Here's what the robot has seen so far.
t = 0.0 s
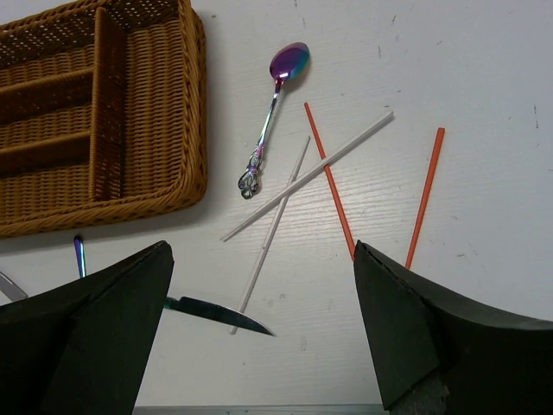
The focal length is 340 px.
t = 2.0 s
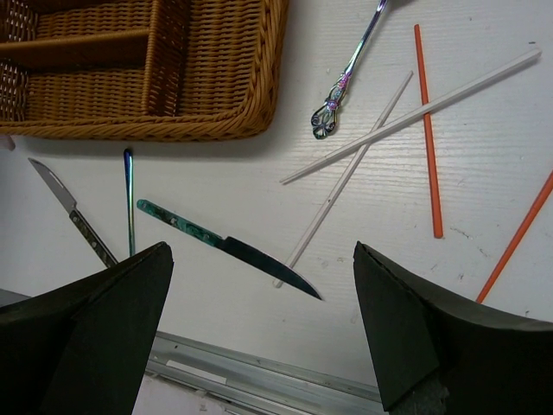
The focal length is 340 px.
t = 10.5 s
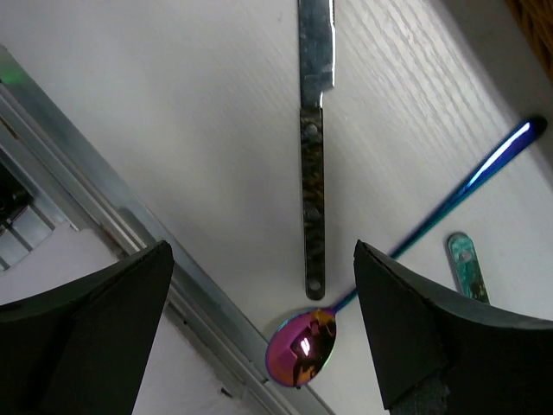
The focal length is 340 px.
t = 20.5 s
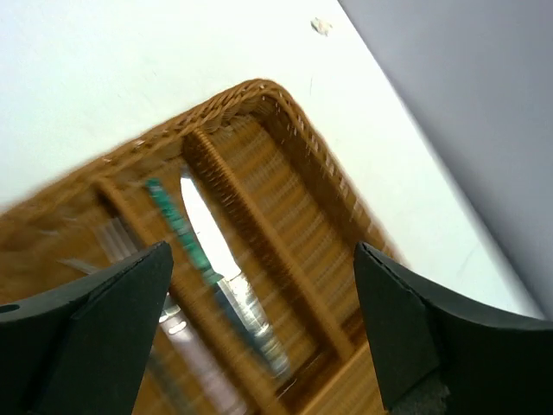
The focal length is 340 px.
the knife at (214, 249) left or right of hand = left
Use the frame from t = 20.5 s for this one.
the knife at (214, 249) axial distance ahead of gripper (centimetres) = 9.9
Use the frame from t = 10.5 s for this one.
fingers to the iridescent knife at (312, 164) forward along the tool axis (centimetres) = 5.5
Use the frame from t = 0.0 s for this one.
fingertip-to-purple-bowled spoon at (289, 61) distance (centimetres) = 30.9
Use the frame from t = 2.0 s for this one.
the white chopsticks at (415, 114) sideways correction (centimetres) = right by 12.4
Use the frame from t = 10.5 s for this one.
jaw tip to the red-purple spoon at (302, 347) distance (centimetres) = 9.2
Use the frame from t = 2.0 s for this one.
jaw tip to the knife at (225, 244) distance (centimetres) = 20.5
